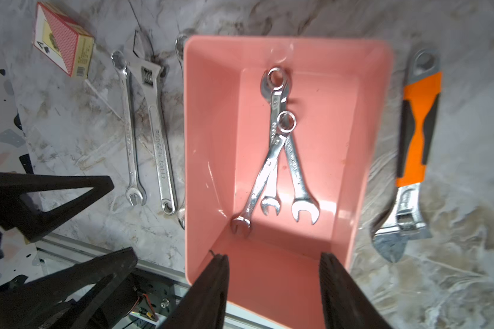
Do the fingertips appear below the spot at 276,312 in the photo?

no

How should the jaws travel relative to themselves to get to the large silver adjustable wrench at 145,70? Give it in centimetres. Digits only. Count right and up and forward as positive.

-17.9, 5.7, 22.6

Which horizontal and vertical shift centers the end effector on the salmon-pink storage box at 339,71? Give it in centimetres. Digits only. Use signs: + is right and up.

6.3, 6.4

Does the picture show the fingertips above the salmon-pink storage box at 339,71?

no

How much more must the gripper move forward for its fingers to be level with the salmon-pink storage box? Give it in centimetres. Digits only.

14.9

